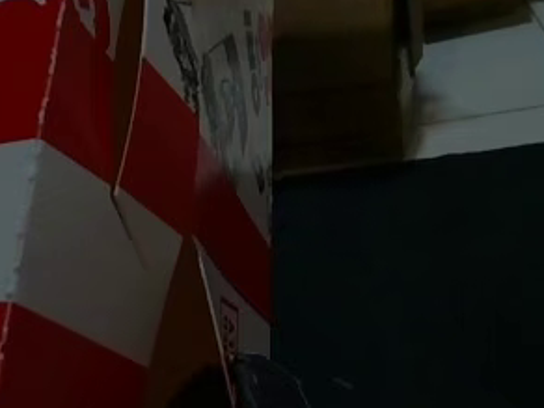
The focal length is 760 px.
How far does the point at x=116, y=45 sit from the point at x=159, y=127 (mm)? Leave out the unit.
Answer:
12
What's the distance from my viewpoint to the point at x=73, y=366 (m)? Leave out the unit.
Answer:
0.075
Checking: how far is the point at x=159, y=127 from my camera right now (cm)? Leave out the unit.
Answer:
9.9
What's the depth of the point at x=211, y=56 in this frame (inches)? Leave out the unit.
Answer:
4.9
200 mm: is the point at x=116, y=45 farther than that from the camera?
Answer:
nope
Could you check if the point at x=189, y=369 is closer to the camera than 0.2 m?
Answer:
yep
